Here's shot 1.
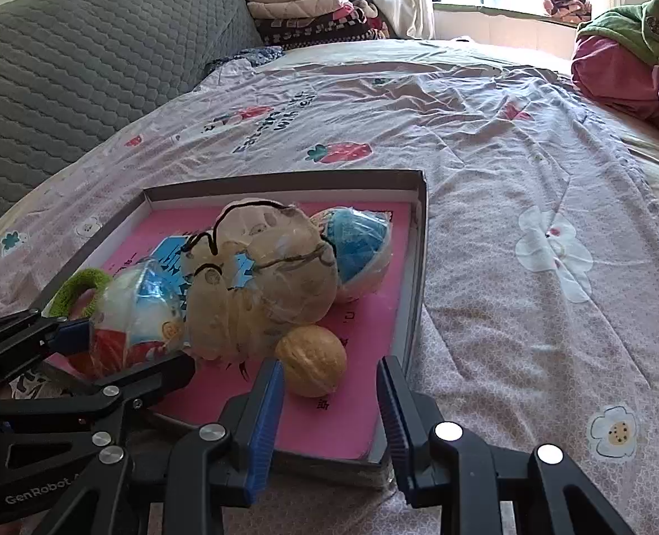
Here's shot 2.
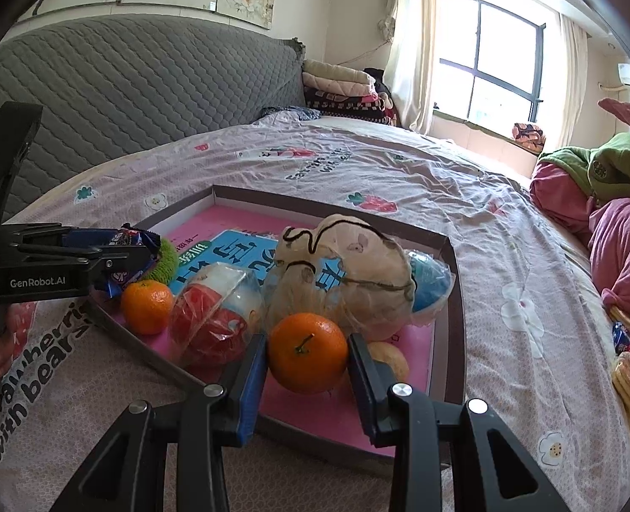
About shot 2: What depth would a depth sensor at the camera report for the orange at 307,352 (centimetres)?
10 cm

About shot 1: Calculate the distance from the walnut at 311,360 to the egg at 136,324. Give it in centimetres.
8 cm

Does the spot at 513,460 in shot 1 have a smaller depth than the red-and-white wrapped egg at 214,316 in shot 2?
yep

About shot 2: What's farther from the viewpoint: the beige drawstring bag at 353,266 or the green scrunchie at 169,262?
the green scrunchie

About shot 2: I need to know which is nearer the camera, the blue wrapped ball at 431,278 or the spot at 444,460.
the spot at 444,460

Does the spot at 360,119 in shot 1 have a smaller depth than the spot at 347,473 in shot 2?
nope

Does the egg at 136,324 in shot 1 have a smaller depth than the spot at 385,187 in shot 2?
yep

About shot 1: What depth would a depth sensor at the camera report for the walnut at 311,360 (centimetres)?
14 cm

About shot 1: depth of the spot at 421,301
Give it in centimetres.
16 cm

